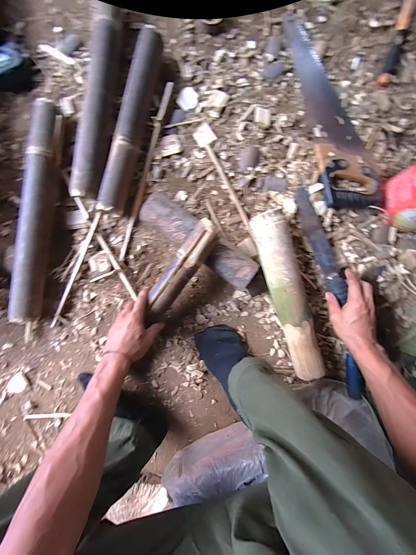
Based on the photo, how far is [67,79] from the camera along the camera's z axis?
0.518 meters

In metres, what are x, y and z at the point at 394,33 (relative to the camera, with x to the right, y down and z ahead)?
(0.437, -0.570, 0.529)

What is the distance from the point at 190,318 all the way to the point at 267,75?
23.33 inches

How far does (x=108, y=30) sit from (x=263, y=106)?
0.362 metres

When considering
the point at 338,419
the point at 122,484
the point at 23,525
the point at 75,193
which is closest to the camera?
the point at 23,525

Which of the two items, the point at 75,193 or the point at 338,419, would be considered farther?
the point at 338,419

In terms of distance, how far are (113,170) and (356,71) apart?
0.608m

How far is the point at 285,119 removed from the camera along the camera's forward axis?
20.30 inches

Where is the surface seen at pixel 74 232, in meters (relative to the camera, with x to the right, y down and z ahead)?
(-0.316, -0.107, 0.536)

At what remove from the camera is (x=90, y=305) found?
529mm

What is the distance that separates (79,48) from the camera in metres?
0.523

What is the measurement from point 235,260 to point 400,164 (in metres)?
0.453

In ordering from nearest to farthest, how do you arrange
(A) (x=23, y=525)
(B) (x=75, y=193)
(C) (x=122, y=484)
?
(A) (x=23, y=525) → (C) (x=122, y=484) → (B) (x=75, y=193)

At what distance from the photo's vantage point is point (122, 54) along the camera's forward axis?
1.652 ft

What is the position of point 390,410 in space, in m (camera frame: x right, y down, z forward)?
(0.278, 0.202, 0.344)

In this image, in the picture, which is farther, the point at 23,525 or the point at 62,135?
the point at 62,135

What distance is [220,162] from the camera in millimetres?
517

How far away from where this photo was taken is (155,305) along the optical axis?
0.451 metres

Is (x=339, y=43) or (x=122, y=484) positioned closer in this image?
(x=122, y=484)

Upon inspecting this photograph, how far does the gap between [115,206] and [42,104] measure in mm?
255

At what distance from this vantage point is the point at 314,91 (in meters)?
0.515

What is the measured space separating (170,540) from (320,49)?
0.998 m

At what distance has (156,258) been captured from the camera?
530mm
